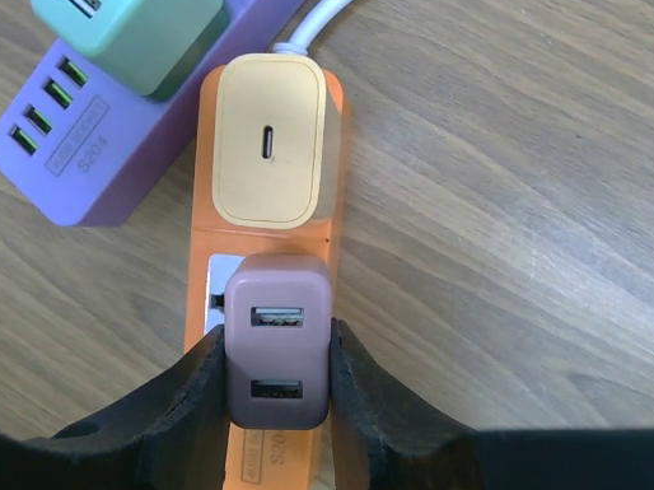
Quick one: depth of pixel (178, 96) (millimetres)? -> roughly 167 millimetres
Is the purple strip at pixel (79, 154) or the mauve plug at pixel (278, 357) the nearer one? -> the mauve plug
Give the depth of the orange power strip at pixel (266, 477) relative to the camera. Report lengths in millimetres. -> roughly 156 millimetres
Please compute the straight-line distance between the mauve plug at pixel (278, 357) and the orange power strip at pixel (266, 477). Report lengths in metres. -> roughly 0.06 metres
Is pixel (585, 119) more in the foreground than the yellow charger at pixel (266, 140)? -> no
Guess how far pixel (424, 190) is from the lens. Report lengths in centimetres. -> roughly 18 centimetres
